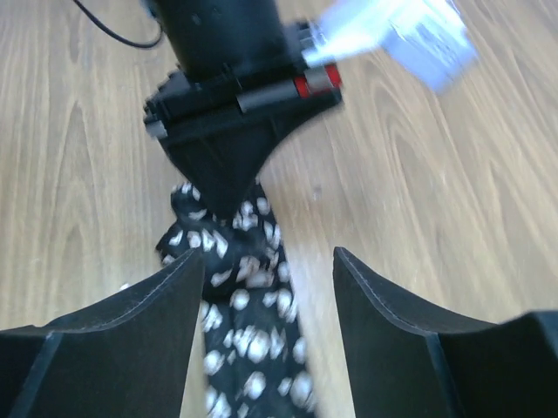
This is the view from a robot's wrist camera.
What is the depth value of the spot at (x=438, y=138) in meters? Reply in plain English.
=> Looking through the camera, the spot at (x=438, y=138) is about 0.317m away.
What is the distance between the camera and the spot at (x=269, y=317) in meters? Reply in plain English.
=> The spot at (x=269, y=317) lies at roughly 0.237m from the camera.
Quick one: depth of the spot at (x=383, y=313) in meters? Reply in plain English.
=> The range from the camera to the spot at (x=383, y=313) is 0.079m.
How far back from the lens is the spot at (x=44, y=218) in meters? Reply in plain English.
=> As far as I can tell, the spot at (x=44, y=218) is 0.264m from the camera.
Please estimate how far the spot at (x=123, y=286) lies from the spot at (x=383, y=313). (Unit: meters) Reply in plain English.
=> Measured point to point, the spot at (x=123, y=286) and the spot at (x=383, y=313) are 0.219m apart.
